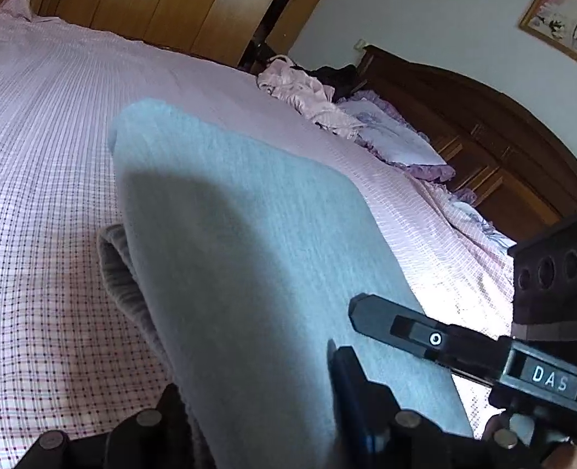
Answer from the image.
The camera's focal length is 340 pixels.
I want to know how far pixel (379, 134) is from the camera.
about 132.0 centimeters
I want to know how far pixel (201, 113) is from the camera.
about 67.9 centimeters
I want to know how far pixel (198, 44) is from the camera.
about 211.6 centimeters
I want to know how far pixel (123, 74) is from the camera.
about 67.0 centimeters
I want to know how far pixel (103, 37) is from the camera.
about 90.7 centimeters
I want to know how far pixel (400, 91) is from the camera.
about 158.7 centimeters
